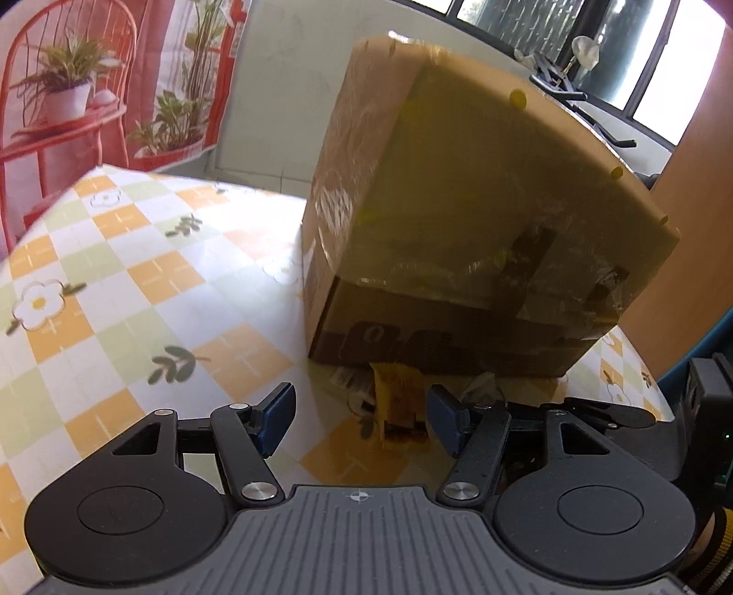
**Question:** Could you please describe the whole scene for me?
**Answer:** A large brown cardboard box covered in shiny clear tape or wrap stands on a surface with a checked pattern of orange, pale green and white squares, decorated with flowers and leaves. Black gripper parts fill the bottom of the view, with a small orange-and-brown item between them and the box. In the background are potted plants, a red chair-like shape and windows at the upper right.

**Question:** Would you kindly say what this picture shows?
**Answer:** It shows a black gripper in front of a small orange-and-brown item and a large cardboard box on a checked, flower-patterned surface.

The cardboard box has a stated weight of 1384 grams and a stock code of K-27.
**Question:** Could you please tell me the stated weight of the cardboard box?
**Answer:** The stated weight of the cardboard box is 1384 grams.

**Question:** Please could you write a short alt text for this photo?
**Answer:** A black gripper facing a small orange item and a big cardboard box on a checked surface.

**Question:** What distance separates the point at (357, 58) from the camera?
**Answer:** 21.9 centimetres, roughly.

